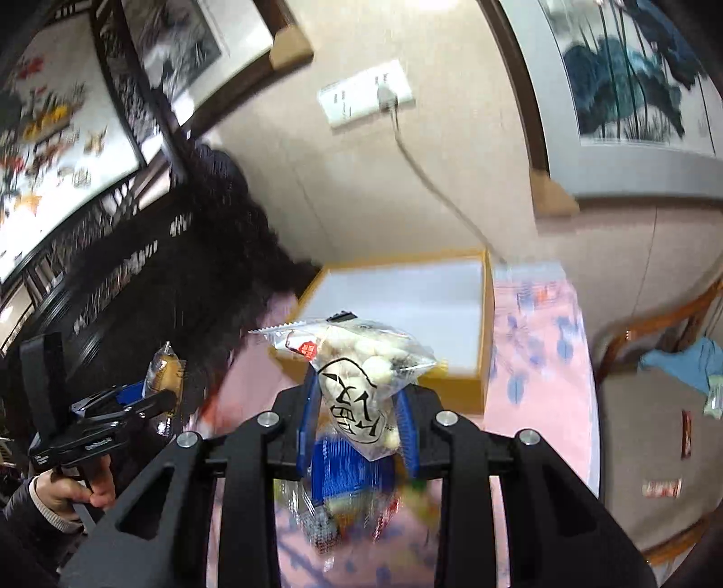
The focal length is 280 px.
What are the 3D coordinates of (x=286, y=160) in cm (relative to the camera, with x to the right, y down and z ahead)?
(-16.0, -30.1, 55.3)

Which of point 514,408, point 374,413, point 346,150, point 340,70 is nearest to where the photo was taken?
point 374,413

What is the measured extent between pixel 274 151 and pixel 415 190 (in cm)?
32.3

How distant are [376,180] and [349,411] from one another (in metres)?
0.51

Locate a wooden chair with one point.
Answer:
(640,422)

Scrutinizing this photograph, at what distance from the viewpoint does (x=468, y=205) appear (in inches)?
19.51

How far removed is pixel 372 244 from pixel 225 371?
461 millimetres

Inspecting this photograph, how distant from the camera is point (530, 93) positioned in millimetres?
281

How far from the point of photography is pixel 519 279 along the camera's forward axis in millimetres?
502

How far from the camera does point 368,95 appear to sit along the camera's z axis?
0.40 meters

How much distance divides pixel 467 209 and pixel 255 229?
0.47m

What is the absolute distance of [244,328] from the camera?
627 millimetres

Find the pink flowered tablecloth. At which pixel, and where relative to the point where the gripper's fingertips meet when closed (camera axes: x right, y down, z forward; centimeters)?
(542, 361), offset (27.8, 6.3, 22.0)

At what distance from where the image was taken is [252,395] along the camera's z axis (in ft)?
1.74

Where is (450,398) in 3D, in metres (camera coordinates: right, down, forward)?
(0.113, 0.127, 0.315)

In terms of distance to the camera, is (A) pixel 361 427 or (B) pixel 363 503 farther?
(B) pixel 363 503

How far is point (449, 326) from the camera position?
48.4cm

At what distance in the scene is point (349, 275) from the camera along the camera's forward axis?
0.56 meters

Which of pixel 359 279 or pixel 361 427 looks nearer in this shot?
pixel 361 427
